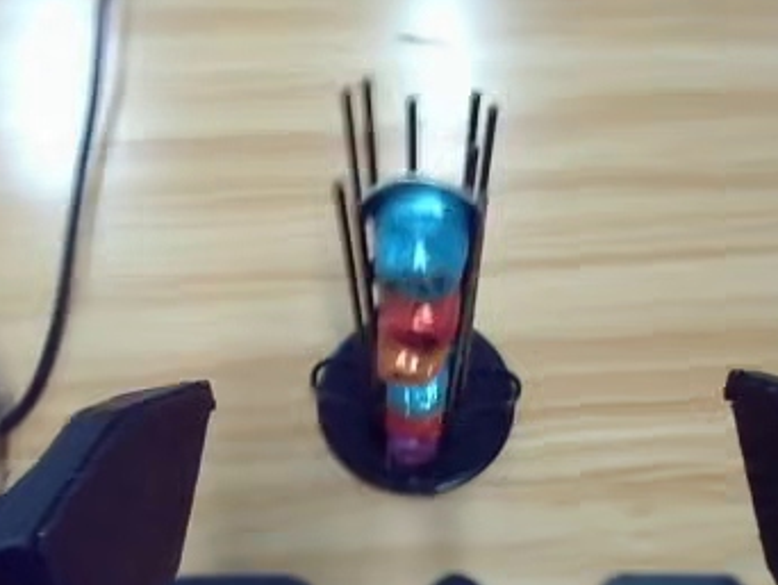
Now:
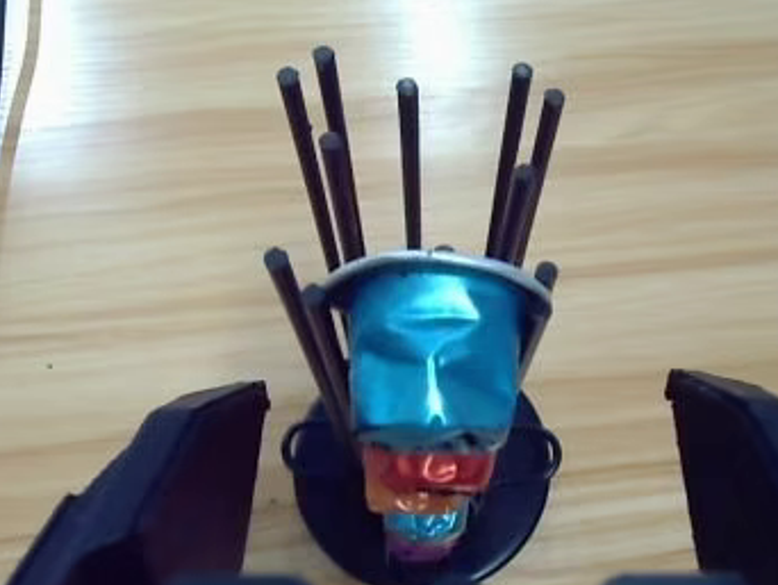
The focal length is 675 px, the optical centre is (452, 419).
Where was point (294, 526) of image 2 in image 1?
[318, 442]
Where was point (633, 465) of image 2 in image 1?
[585, 407]
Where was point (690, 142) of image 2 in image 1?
[638, 167]
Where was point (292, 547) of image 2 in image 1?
[316, 459]
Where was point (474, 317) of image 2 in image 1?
[453, 213]
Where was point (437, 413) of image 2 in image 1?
[433, 261]
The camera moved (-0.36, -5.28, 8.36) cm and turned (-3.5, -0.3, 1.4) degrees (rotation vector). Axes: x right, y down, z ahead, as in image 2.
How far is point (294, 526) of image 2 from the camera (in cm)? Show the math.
In image 1: (318, 442)
Lens distortion: small
With the camera's turn undone = (318, 442) rotated by (3.5, 0.3, -1.4) degrees = (322, 404)
Parallax in y = 404 − 526 = -122 px
Pixels from centre = 404 − 419 = -15 px
Depth = (focal length × move down − pixels from centre × move ahead) / parallax = (675 × (-5.28) − (-15) × 8.36) / (-122) = (-3564 − (-125.4)) / (-122) = -3438.6 / (-122) = 28.2 cm
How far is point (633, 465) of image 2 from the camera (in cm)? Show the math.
In image 1: (585, 407)
Lens distortion: small
With the camera's turn undone = (585, 407) rotated by (3.5, 0.3, -1.4) degrees = (588, 362)
Parallax in y = 362 − 465 = -103 px
Pixels from centre = 362 − 419 = -57 px
Depth = (focal length × move down − pixels from centre × move ahead) / parallax = (675 × (-5.28) − (-57) × 8.36) / (-103) = (-3564 − (-476.52)) / (-103) = -3087.48 / (-103) = 30.0 cm
